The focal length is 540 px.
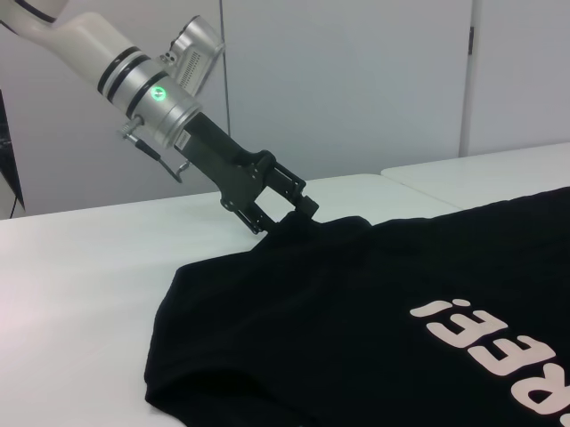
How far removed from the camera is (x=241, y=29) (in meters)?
0.778

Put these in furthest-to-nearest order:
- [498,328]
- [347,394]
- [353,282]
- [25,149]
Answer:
1. [25,149]
2. [353,282]
3. [498,328]
4. [347,394]

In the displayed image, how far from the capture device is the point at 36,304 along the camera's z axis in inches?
18.31

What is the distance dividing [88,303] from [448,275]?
31.6 centimetres

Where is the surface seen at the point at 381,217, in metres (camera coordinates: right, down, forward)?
(0.111, 0.003, 0.657)

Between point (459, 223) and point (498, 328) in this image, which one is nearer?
point (498, 328)

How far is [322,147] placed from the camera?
87.9 cm

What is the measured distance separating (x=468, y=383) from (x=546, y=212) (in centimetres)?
37.8

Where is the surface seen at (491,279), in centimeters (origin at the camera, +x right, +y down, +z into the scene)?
(17.8, 5.8, 48.1)

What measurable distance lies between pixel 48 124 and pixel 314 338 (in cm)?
56.2

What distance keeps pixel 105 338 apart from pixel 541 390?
304 mm

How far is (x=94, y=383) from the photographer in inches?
14.07

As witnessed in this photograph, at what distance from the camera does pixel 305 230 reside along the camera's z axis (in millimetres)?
564

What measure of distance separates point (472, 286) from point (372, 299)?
0.301ft

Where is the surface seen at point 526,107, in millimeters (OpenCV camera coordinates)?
(419, -191, 967)

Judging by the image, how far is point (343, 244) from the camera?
54.6 centimetres

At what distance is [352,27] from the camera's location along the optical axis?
0.824 m

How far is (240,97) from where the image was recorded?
0.811 m

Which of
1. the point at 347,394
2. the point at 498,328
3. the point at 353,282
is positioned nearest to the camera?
the point at 347,394

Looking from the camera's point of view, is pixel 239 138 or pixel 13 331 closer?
pixel 13 331

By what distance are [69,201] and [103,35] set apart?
40.2 cm

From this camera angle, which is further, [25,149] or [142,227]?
[25,149]

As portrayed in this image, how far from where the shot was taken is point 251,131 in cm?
83.5
